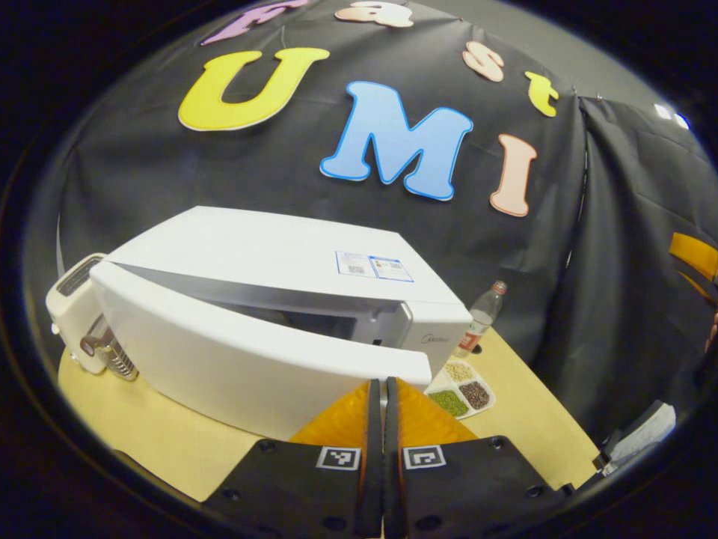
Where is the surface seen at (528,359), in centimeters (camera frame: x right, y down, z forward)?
(76.6, 46.9, 81.9)

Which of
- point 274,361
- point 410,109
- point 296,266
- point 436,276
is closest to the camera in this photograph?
point 274,361

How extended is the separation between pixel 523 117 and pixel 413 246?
679 millimetres

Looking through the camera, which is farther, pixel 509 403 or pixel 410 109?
pixel 410 109

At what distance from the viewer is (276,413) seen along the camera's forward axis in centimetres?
16.1

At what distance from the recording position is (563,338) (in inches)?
25.95

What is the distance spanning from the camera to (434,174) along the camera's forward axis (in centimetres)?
55.8

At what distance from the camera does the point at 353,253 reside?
0.317m

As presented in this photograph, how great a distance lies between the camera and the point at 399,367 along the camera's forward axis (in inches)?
5.47

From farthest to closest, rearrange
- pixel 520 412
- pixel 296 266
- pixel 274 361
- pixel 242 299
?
1. pixel 520 412
2. pixel 296 266
3. pixel 242 299
4. pixel 274 361

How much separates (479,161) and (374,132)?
31.3 centimetres

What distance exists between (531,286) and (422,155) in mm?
656

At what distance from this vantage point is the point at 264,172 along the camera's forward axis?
0.471 meters

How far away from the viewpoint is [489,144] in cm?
54.1

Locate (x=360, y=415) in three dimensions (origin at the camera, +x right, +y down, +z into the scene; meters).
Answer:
(-0.001, 0.078, 0.094)

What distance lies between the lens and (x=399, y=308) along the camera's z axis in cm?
23.3

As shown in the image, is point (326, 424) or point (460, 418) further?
point (460, 418)

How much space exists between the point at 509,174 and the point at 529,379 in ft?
2.252

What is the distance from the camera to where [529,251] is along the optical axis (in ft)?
2.228

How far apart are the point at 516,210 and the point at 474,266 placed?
0.854 ft

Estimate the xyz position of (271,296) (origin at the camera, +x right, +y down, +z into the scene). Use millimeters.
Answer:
(-80, 27, 207)

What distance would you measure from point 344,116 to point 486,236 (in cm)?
55.3

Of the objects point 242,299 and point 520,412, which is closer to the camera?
point 242,299
